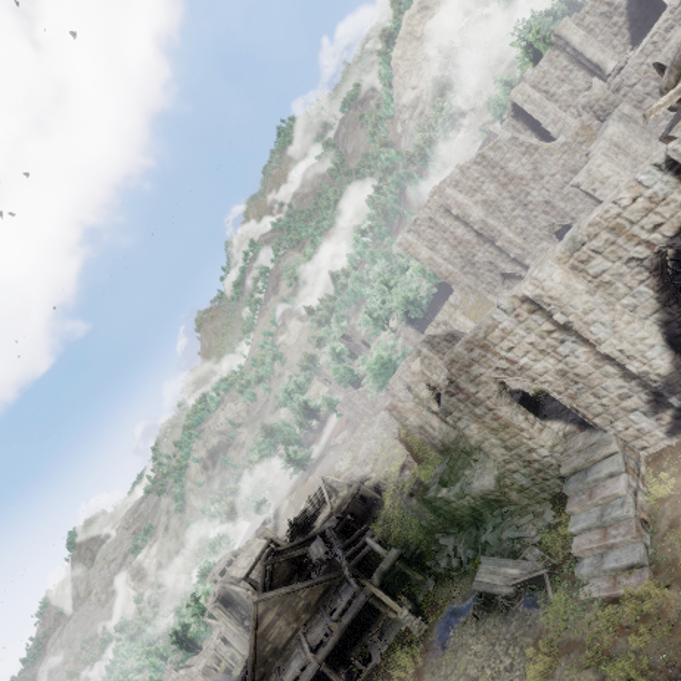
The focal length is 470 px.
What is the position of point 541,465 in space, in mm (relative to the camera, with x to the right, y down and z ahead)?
(8212, 5237, 20171)

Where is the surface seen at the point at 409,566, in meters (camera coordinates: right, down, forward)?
(3.63, 12.29, 25.11)

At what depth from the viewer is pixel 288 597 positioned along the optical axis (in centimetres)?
2598

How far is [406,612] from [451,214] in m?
27.6

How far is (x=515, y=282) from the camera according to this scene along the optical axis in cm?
3848

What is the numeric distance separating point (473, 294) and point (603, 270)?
24327 mm

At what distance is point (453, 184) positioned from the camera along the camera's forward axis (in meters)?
36.3

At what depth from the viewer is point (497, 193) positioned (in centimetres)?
3526

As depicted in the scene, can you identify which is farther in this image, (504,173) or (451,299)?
(451,299)

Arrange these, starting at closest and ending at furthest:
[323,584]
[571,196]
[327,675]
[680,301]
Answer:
[680,301]
[327,675]
[323,584]
[571,196]

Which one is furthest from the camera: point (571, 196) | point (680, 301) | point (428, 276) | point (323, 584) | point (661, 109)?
point (428, 276)

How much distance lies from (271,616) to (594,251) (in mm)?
24126

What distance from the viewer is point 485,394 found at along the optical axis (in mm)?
19516

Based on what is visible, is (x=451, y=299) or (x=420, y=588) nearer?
(x=420, y=588)

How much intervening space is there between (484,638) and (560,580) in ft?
12.8

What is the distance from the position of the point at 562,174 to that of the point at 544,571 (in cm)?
2530

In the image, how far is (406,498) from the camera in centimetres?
2548

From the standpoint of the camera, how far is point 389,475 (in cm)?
5543

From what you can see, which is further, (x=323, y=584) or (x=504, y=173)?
(x=504, y=173)

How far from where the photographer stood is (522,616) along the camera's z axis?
17319 mm

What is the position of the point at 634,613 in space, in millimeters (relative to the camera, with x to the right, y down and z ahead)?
(8265, 7808, 13759)

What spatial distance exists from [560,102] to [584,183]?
66.1 feet

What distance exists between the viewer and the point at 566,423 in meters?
21.2
